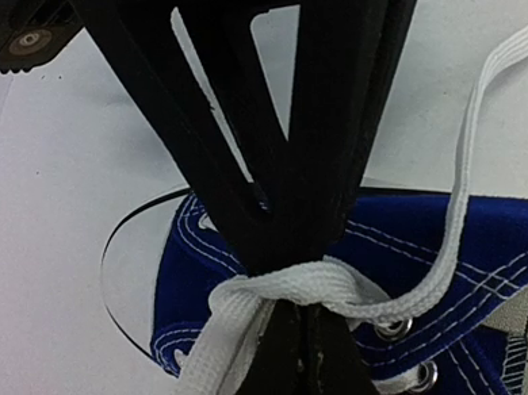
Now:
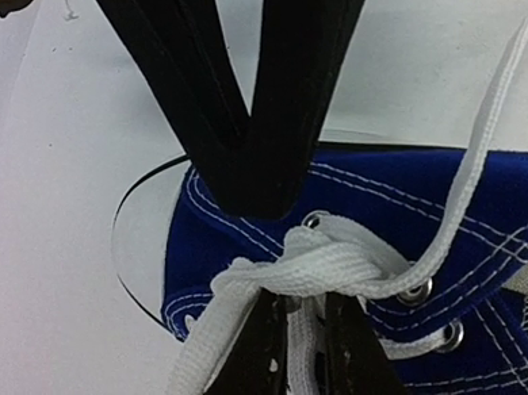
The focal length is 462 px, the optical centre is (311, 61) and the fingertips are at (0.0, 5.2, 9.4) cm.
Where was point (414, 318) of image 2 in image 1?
[392, 354]
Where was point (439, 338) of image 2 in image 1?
[413, 379]
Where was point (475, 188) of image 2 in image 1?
[460, 232]
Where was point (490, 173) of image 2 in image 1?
[475, 218]
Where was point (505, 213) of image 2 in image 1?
[487, 253]
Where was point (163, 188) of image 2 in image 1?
[153, 224]
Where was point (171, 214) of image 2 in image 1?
[161, 250]
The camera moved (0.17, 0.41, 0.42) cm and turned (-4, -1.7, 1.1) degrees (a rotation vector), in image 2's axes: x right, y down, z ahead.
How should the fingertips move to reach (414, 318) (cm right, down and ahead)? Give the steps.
In image 1: (392, 354)
Lens distortion: too large to triangulate
Depth ~ 7.8 cm
Right of the camera ~ 2.0 cm
Down from the camera ~ 5.0 cm
From the fingertips = (right, down, depth) - fingertips = (2.0, 5.0, 7.8) - (0.0, 5.2, 9.4) = (2.0, -0.2, -1.6) cm
Between the fingers? yes
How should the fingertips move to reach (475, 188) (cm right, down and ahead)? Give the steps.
In image 1: (460, 232)
Lens distortion: too large to triangulate
Depth ~ 8.7 cm
Right of the camera ~ 3.3 cm
Down from the camera ~ 2.6 cm
From the fingertips = (right, down, depth) - fingertips = (3.3, 2.6, 8.7) - (0.0, 5.2, 9.4) = (3.3, -2.6, -0.7) cm
Between the fingers? no
